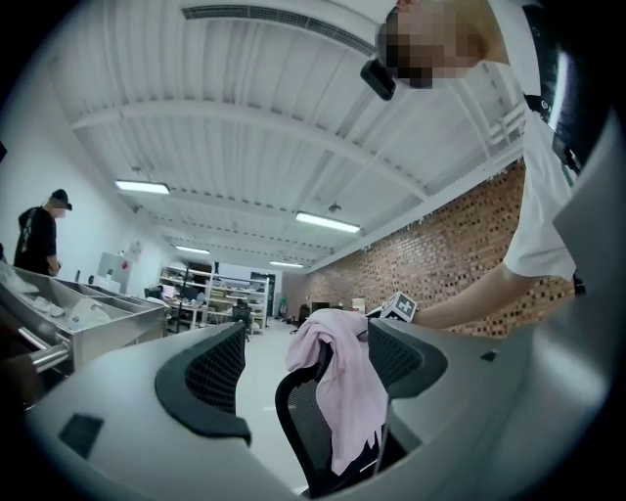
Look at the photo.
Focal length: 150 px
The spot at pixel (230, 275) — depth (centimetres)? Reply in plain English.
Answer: From the look of it, the spot at pixel (230, 275) is 486 cm from the camera.
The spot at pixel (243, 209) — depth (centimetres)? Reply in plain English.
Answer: From the look of it, the spot at pixel (243, 209) is 257 cm from the camera.
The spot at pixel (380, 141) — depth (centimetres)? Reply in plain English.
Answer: From the look of it, the spot at pixel (380, 141) is 143 cm from the camera.
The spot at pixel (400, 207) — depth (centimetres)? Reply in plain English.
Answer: From the look of it, the spot at pixel (400, 207) is 249 cm from the camera.
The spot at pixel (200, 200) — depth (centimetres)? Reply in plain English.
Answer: From the look of it, the spot at pixel (200, 200) is 228 cm from the camera.
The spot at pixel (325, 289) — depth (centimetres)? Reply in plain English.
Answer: From the look of it, the spot at pixel (325, 289) is 465 cm from the camera.
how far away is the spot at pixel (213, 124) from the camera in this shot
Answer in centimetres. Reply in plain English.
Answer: Measured from the camera, the spot at pixel (213, 124) is 120 cm away.
